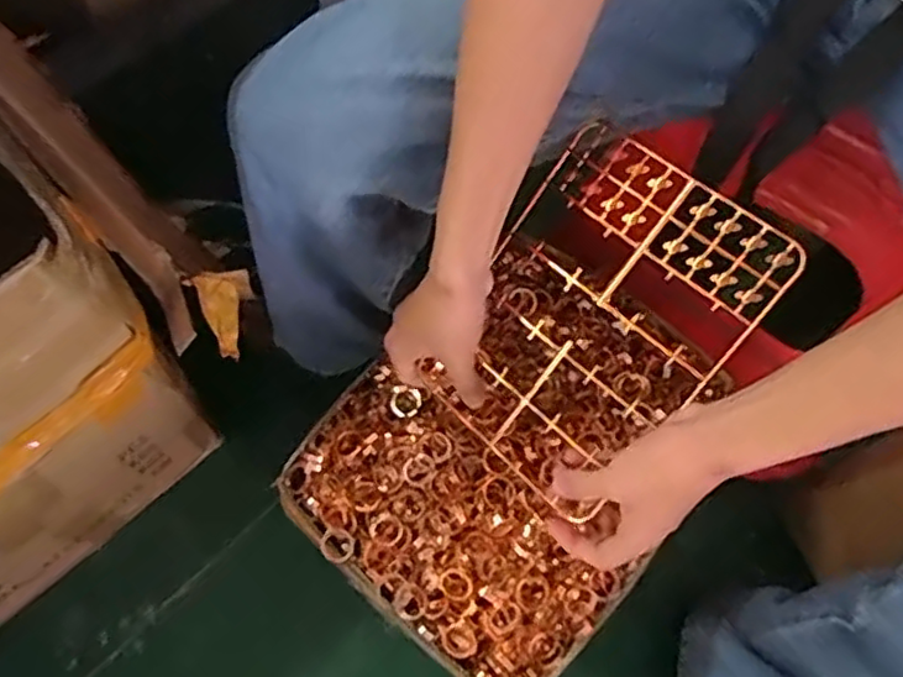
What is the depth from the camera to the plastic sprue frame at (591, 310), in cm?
50.8
